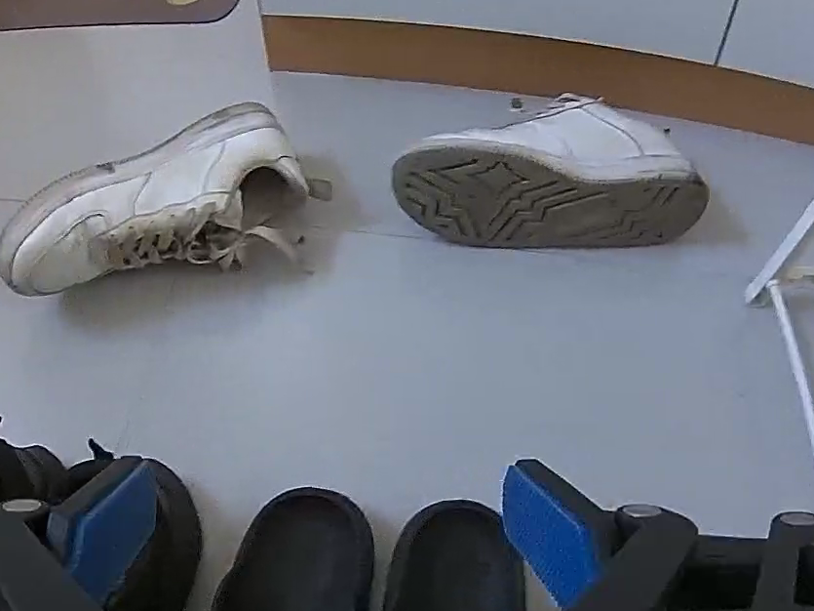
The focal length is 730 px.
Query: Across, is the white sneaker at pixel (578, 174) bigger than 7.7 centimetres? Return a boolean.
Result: true
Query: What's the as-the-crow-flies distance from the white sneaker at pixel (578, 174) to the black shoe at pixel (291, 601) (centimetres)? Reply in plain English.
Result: Straight-line distance, the white sneaker at pixel (578, 174) to the black shoe at pixel (291, 601): 41.0 centimetres.
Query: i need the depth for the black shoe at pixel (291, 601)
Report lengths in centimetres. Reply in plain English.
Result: Seen from the camera, the black shoe at pixel (291, 601) lies at a depth of 48.2 centimetres.
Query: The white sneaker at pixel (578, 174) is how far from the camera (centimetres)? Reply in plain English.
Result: Looking through the camera, the white sneaker at pixel (578, 174) is about 58.3 centimetres away.
